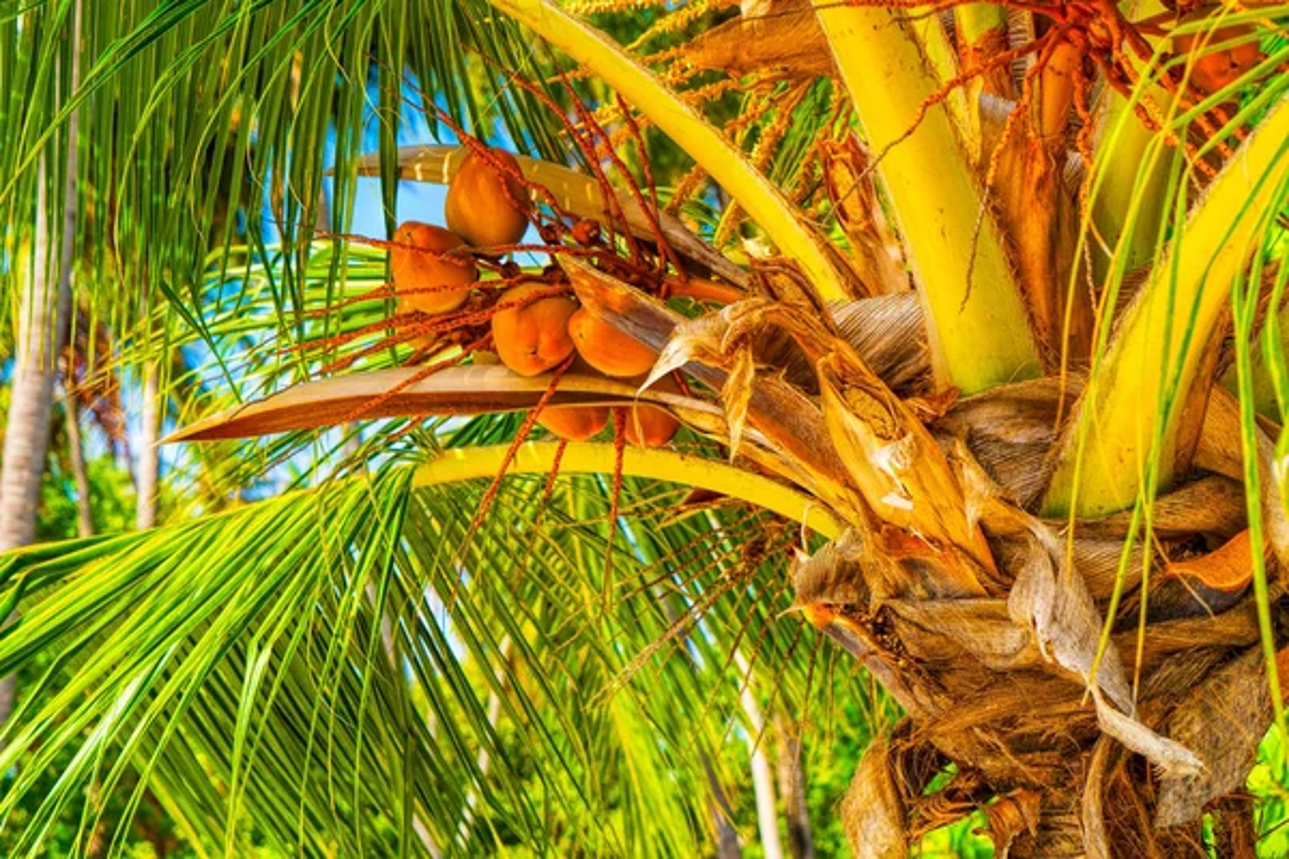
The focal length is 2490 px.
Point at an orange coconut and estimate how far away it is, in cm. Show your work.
Location: (488, 200)
Endpoints: (490, 151), (490, 245)
Size in pixels = 245 - 151 = 94 px
Physical size ≈ 18.0 cm
Depth = focal length * physical size / size in pixels = 2490 * 18.0 / 94 = 476.8 cm
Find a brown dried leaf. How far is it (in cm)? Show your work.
Location: (428, 400)
Endpoints: (166, 439), (716, 409)
Size in pixels = sqrt((716 - 166)^2 + (439 - 409)^2) = 551 px
Physical size ≈ 104.9 cm
Depth = focal length * physical size / size in pixels = 2490 * 104.9 / 551 = 474.0 cm
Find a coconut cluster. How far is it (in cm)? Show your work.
Location: (525, 306)
Endpoints: (445, 202), (654, 445)
Size in pixels = sqrt((654 - 445)^2 + (445 - 202)^2) = 321 px
Physical size ≈ 59.7 cm
Depth = focal length * physical size / size in pixels = 2490 * 59.7 / 321 = 463.1 cm
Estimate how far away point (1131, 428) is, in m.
4.289
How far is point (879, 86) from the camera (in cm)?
439.3
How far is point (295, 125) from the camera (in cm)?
561.1
